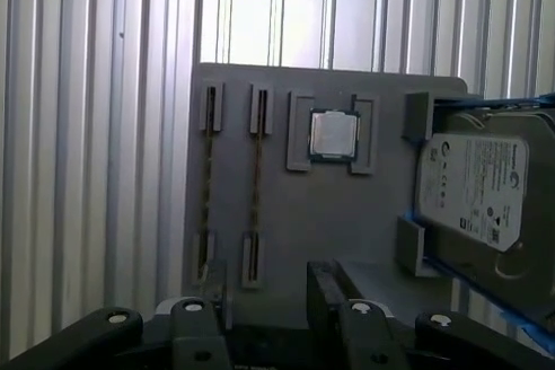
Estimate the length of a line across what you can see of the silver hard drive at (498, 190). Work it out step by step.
Physical span ≈ 10.1 cm
Edge pixels: (496, 301), (500, 109)
Apparent span = √((500 − 496)² + (301 − 109)²) = 192 px
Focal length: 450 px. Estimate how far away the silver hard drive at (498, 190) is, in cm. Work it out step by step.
Distance = focal length × physical span ÷ apparent span = 450 × 10.1 ÷ 192 = 23.7 cm
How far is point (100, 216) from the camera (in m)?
0.34
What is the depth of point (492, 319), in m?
0.35
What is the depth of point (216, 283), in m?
0.14
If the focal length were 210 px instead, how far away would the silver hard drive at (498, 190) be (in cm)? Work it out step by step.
Distance = focal length × physical span ÷ apparent span = 210 × 10.1 ÷ 192 = 11.0 cm
